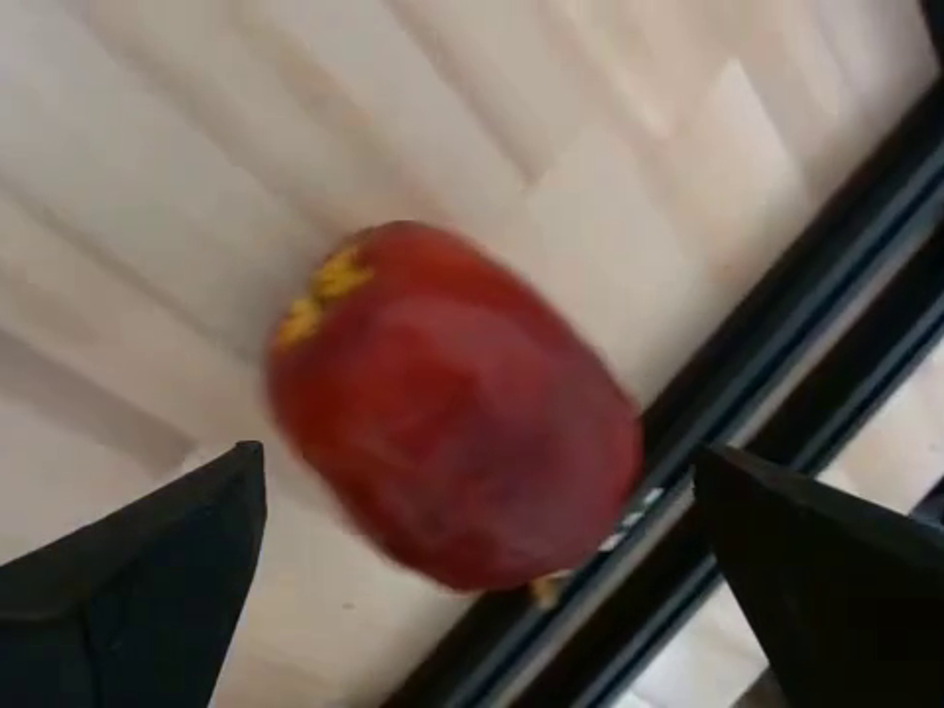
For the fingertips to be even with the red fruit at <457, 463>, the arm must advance 2 cm.
